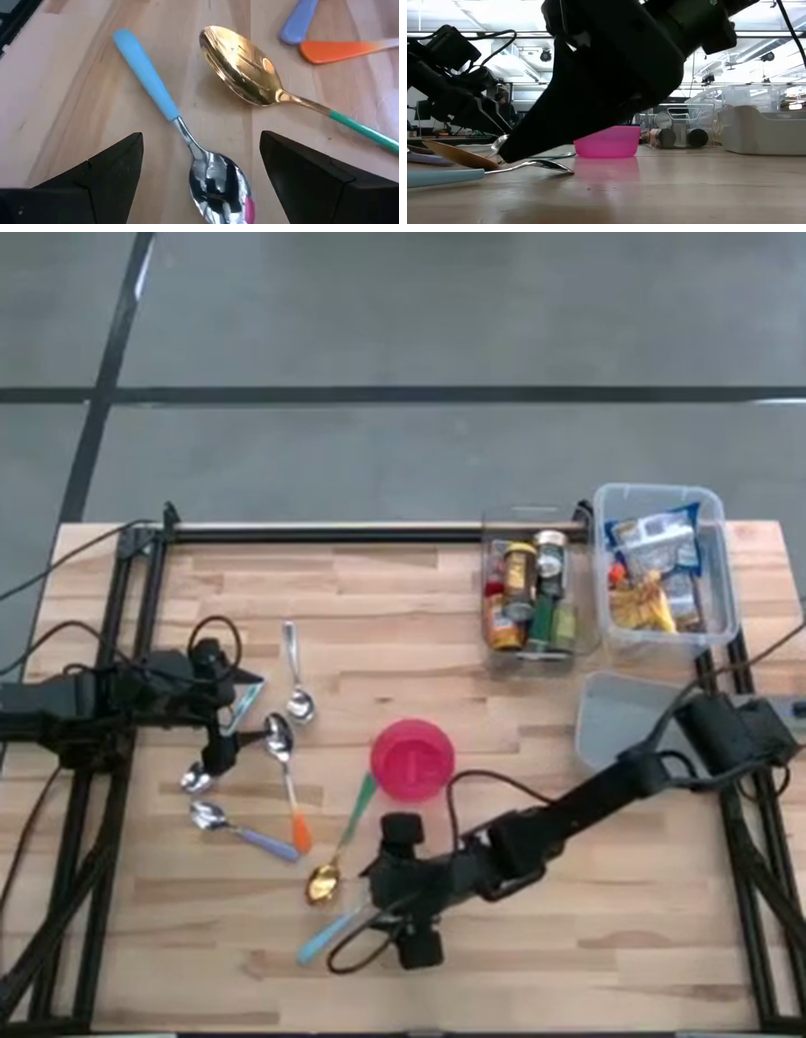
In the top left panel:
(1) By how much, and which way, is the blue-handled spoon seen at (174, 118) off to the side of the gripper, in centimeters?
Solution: 2cm to the left.
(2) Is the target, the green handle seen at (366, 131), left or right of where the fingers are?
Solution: Right.
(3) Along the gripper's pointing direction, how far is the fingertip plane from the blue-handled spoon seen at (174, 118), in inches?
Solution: 1in.
